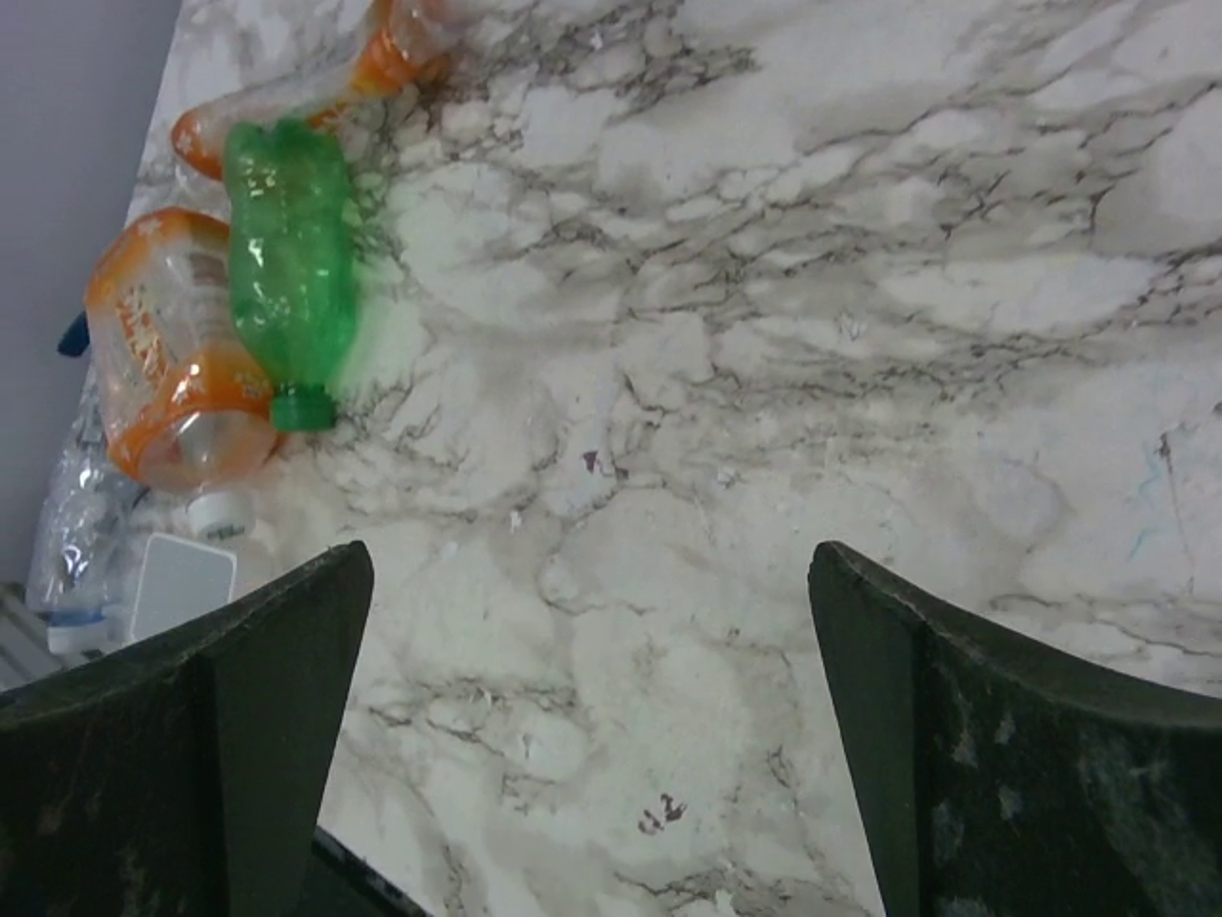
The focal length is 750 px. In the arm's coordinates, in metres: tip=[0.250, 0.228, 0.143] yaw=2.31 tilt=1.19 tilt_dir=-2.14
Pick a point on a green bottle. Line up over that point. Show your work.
Green bottle: pixel (287, 172)
Going straight down, the gripper lands at: (811, 594)
Offset right in the image ≈ -0.236 m
Offset up in the image ≈ 0.222 m
Image right, in the arm's axes = (cos(yaw), sin(yaw)) = (cos(2.31), sin(2.31)) = (-0.674, 0.739)
Image up, in the arm's axes = (-sin(yaw), cos(yaw)) = (-0.739, -0.674)
Move = offset right * image right + offset up * image up = -0.236 * (-0.674, 0.739) + 0.222 * (-0.739, -0.674) = (-0.005, -0.324) m
New position = tip + move = (0.250, 0.228) + (-0.005, -0.324) = (0.245, -0.096) m
Distance to move = sqrt((-0.005)^2 + (-0.324)^2) = 0.324 m
Lined up already (within 0.02 m)? 0.324 >= 0.02, so no
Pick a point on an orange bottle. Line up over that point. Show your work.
Orange bottle: pixel (184, 392)
Going straight down, the gripper lands at: (811, 594)
Offset right in the image ≈ -0.296 m
Offset up in the image ≈ 0.113 m
Image right, in the arm's axes = (cos(yaw), sin(yaw)) = (cos(2.31), sin(2.31)) = (-0.674, 0.739)
Image up, in the arm's axes = (-sin(yaw), cos(yaw)) = (-0.739, -0.674)
Move = offset right * image right + offset up * image up = -0.296 * (-0.674, 0.739) + 0.113 * (-0.739, -0.674) = (0.116, -0.295) m
New position = tip + move = (0.250, 0.228) + (0.116, -0.295) = (0.366, -0.067) m
Distance to move = sqrt(0.116^2 + (-0.295)^2) = 0.317 m
Lined up already (within 0.02 m)? 0.317 >= 0.02, so no
